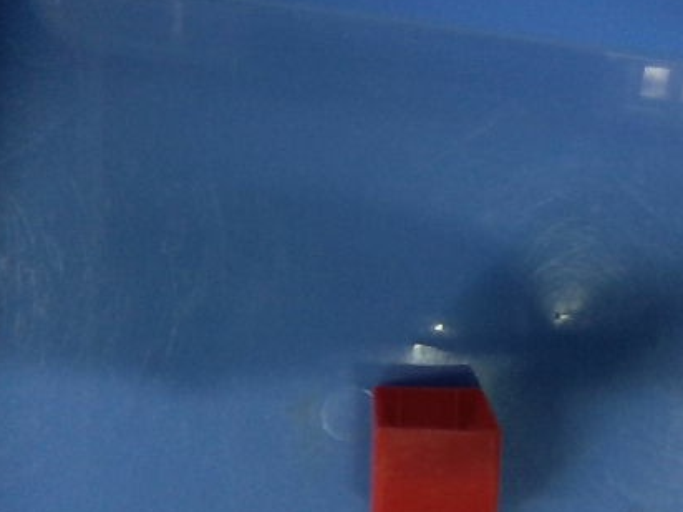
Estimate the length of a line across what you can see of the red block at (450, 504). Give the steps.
True span: about 3.1 cm
Opposite edges: (373, 503), (496, 506)
Apparent span = sqrt((496 - 373)^2 + (506 - 503)^2) = 123 px
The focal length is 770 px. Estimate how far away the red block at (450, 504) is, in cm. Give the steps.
Distance from the camera = focal length * true span / apparent span = 770 * 3.1 / 123 = 19.4 cm
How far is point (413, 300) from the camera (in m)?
0.21
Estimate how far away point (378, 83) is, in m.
0.20
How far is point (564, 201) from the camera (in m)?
0.21
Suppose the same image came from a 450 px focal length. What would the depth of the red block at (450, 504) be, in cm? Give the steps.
Distance from the camera = focal length * true span / apparent span = 450 * 3.1 / 123 = 11.3 cm
